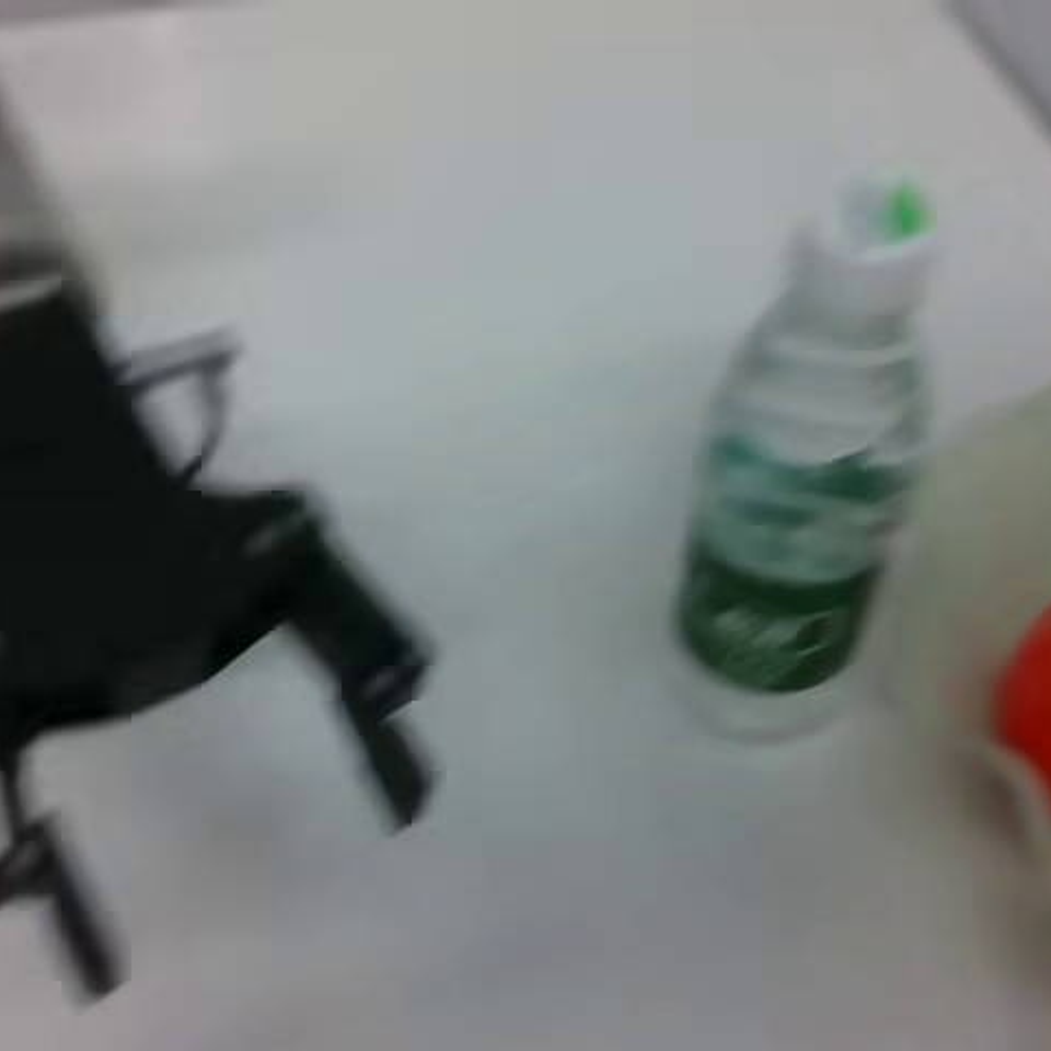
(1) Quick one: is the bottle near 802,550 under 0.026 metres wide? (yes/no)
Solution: no
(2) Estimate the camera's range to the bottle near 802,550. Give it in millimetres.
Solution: approximately 353 millimetres
